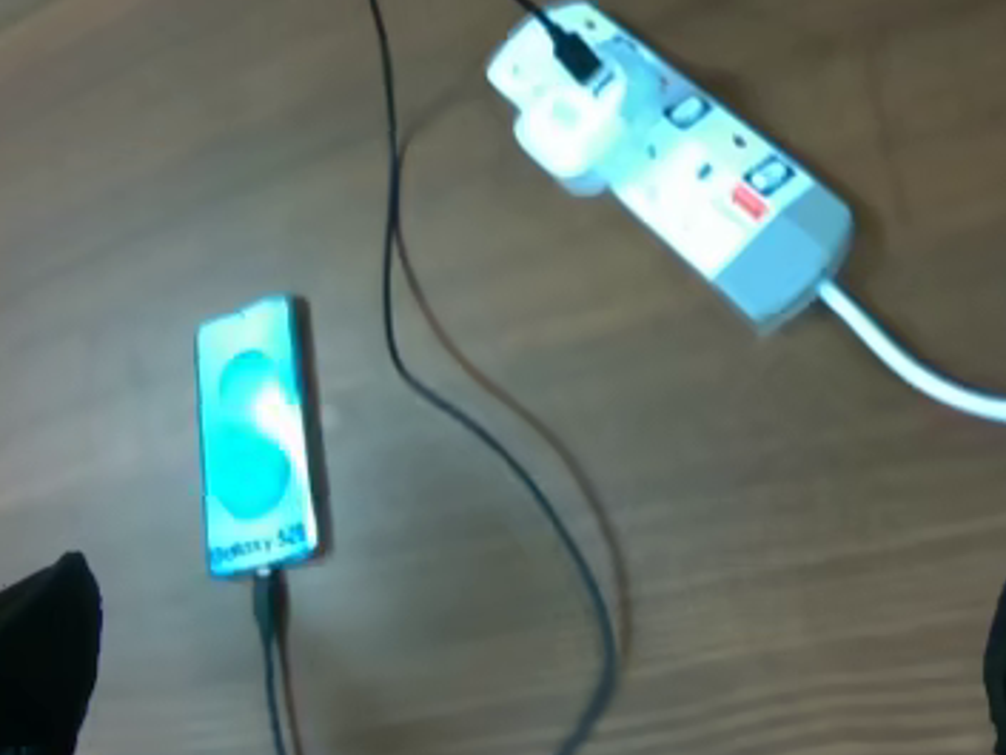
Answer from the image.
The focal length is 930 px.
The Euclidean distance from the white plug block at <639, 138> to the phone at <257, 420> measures 25.5 centimetres.
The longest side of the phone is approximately 14.5 centimetres.
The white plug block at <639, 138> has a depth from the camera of 43.4 centimetres.
